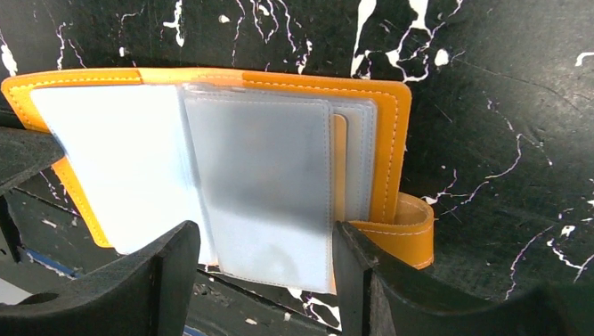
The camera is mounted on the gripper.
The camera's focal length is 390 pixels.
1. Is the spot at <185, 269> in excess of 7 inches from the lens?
No.
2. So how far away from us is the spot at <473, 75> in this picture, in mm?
116 millimeters.
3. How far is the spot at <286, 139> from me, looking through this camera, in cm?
13.6 centimeters.
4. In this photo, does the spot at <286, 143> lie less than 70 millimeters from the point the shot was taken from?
No.
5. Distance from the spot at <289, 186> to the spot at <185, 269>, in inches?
1.9 inches.
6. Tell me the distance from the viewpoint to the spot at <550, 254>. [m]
0.137 meters.
